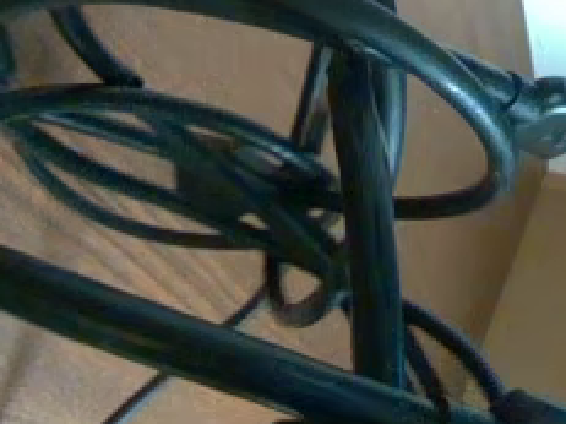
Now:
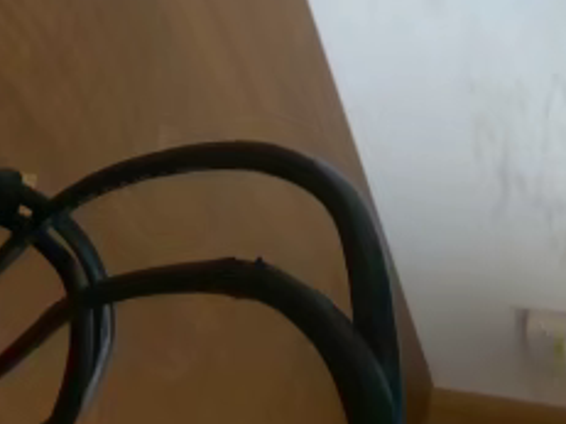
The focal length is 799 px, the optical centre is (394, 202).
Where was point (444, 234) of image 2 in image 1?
out of view
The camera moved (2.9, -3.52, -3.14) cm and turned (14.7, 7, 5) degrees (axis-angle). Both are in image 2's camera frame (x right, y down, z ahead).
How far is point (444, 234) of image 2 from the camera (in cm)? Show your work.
In image 1: out of view, so can't triangulate
Depth by eye ≈ 79.4 cm
